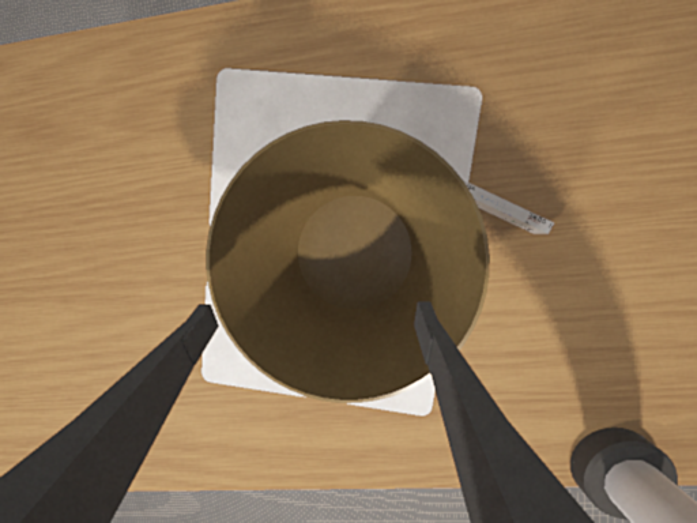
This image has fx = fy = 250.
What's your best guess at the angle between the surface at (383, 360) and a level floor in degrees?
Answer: 82°
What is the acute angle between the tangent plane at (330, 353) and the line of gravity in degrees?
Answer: 9°
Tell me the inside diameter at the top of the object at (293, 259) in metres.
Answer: 0.165 meters
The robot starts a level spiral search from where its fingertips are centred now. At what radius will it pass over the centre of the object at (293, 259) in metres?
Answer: 0.021 meters
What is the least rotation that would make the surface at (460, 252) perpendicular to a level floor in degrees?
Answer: 7°
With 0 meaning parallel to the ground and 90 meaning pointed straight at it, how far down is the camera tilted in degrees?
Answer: 82°
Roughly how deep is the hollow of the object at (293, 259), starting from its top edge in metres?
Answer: 0.125 meters
